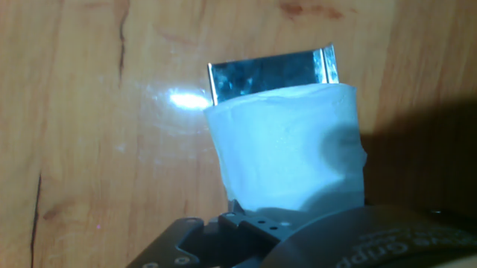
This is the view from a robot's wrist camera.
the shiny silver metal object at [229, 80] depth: 11.0 in
